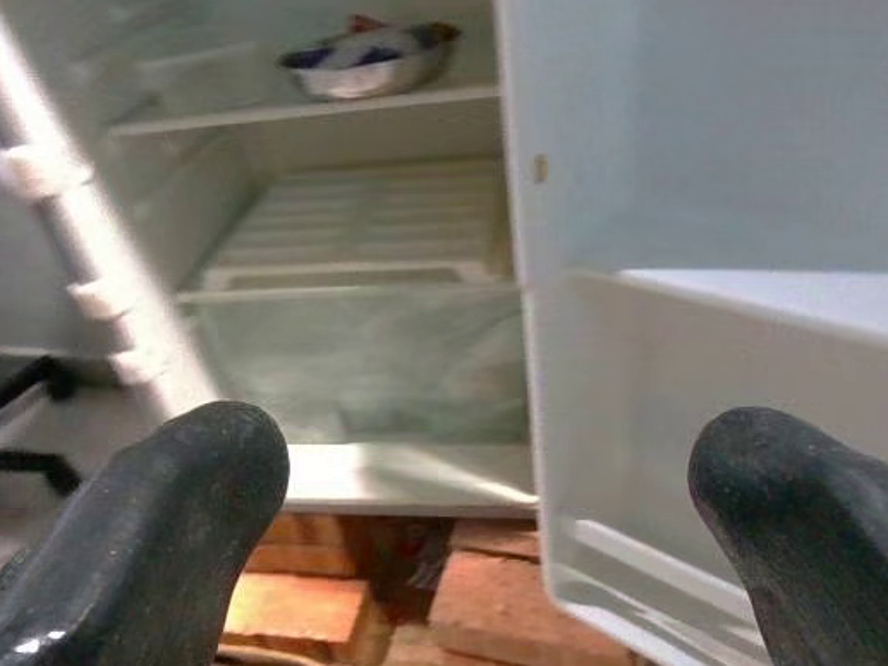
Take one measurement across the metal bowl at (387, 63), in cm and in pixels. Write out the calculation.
Physical span ≈ 13.4 cm
Opposite edges: (293, 77), (453, 54)
Span in the image = √((453 - 293)² + (77 - 54)²) = 162 px
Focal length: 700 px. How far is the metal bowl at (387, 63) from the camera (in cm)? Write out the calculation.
Distance = focal length · physical span / span in the image = 700 · 13.4 / 162 = 57.9 cm
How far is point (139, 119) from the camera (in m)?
0.633
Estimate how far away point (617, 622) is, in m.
0.571
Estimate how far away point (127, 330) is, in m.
0.674
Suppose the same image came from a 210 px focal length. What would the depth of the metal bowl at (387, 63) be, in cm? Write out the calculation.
Distance = focal length · physical span / span in the image = 210 · 13.4 / 162 = 17.4 cm
